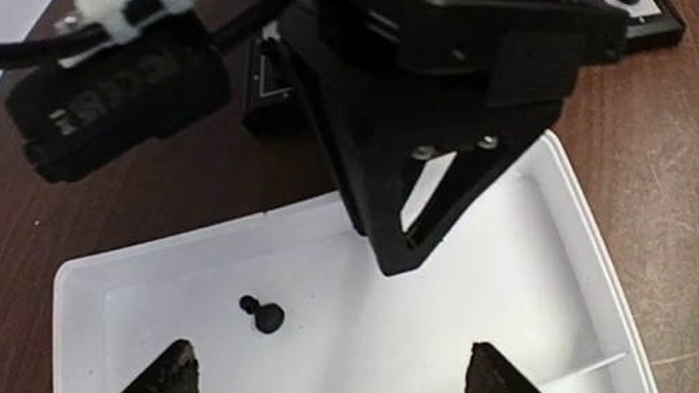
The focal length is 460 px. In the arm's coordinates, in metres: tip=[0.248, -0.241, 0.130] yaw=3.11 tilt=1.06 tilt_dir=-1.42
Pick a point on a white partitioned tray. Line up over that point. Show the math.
White partitioned tray: at (363, 366)
Spot straight below the gripper: (408, 387)
Gap right in the picture ≈ -0.021 m
Gap up in the picture ≈ 0.011 m
Picture right, in the arm's axes = (cos(yaw), sin(yaw)) = (cos(3.11), sin(3.11)) = (-1.000, 0.032)
Picture up, in the arm's axes = (-sin(yaw), cos(yaw)) = (-0.032, -1.000)
Move = gap right × picture right + gap up × picture up = -0.021 × (-1.000, 0.032) + 0.011 × (-0.032, -1.000) = (0.021, -0.012) m
Target = tip + move = (0.248, -0.241) + (0.021, -0.012) = (0.269, -0.253) m
Length of the move = √(0.021² + (-0.012)²) = 0.024 m
Lined up before the move (within 0.02 m)? 0.024 ≥ 0.02, so no
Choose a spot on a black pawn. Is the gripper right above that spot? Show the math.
Black pawn: at (268, 315)
Spot straight below the gripper: (408, 387)
Gap right in the picture ≈ -0.066 m
Gap up in the picture ≈ 0.037 m
Picture right, in the arm's axes = (cos(yaw), sin(yaw)) = (cos(3.11), sin(3.11)) = (-1.000, 0.032)
Picture up, in the arm's axes = (-sin(yaw), cos(yaw)) = (-0.032, -1.000)
Move = gap right × picture right + gap up × picture up = -0.066 × (-1.000, 0.032) + 0.037 × (-0.032, -1.000) = (0.065, -0.039) m
Target = tip + move = (0.248, -0.241) + (0.065, -0.039) = (0.313, -0.280) m
Length of the move = √(0.065² + (-0.039)²) = 0.076 m
Lined up (within 0.02 m)? 0.076 ≥ 0.02, so no
